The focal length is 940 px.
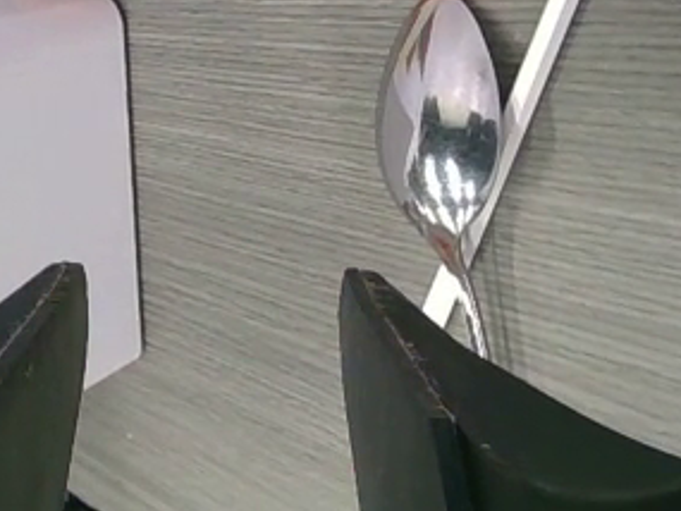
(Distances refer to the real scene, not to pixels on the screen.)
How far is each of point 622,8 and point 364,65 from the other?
67mm

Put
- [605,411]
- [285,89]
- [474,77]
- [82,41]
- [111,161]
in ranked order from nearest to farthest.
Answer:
[474,77]
[605,411]
[285,89]
[82,41]
[111,161]

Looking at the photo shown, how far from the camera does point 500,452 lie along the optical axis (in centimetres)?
7.7

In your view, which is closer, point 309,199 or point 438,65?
point 438,65

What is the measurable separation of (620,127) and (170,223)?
16.1 cm

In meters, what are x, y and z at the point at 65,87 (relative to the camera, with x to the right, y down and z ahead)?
(-0.084, -0.052, 0.277)

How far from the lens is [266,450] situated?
32.2 centimetres

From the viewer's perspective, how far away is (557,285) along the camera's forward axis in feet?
0.72

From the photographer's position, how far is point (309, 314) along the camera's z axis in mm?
280

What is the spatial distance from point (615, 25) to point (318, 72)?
0.08 metres

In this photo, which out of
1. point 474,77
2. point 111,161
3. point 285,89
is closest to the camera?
point 474,77

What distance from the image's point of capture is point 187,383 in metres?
0.34

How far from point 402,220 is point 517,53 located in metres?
0.06

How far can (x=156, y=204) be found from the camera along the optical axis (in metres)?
0.31

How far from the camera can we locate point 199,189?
293mm

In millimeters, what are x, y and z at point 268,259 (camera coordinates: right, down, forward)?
(-22, 1, 283)

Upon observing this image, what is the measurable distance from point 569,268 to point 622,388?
29 mm

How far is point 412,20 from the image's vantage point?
213mm

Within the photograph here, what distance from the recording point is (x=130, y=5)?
11.10 inches

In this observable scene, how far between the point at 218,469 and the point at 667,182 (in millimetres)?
210

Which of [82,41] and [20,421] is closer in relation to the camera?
[20,421]

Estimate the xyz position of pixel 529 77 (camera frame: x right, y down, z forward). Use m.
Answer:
(0.039, -0.038, 0.199)
